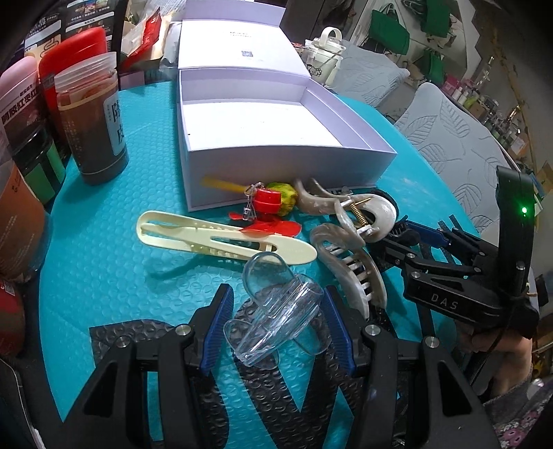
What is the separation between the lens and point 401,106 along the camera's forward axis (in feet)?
5.09

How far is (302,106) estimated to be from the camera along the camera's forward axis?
0.33 metres

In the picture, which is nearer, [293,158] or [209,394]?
[209,394]

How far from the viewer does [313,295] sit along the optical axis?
107mm

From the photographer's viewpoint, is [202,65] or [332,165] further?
[202,65]

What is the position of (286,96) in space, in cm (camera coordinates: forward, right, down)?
(31.5, 1.9, -23.9)

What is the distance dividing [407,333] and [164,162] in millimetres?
279

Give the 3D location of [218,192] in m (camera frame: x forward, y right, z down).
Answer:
(0.157, -0.044, -0.032)

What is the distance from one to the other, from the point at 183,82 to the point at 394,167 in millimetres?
353

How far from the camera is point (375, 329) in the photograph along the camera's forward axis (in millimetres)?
73

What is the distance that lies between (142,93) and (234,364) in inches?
15.43

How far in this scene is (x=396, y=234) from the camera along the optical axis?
0.548 ft

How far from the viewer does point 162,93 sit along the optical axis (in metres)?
0.25

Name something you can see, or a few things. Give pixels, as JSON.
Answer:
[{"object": "clear clip", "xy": [277, 311]}]

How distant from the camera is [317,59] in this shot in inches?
15.59

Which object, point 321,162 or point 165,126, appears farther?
point 165,126

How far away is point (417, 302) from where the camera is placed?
4.47 inches

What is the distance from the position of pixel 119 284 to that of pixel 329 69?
57.8 centimetres
